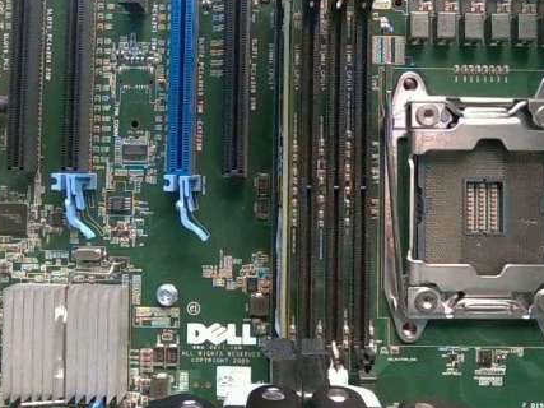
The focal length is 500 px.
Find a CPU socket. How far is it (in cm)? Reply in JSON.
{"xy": [483, 222], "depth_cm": 19.2}
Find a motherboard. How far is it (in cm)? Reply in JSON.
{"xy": [226, 105], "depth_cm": 19.2}
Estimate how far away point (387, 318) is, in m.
0.192
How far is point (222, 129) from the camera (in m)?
0.197
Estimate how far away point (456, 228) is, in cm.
19.2
